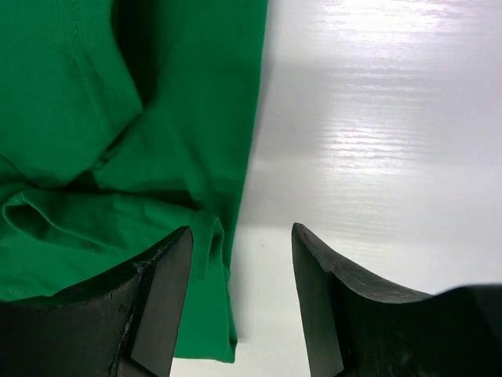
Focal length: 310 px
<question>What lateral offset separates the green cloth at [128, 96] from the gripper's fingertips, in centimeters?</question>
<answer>left by 5.4 centimeters</answer>
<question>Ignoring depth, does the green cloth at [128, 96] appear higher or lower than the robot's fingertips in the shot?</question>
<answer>higher</answer>
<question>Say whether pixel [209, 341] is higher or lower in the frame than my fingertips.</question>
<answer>lower</answer>
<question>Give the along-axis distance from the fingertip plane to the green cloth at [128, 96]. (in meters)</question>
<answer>approx. 0.049 meters</answer>
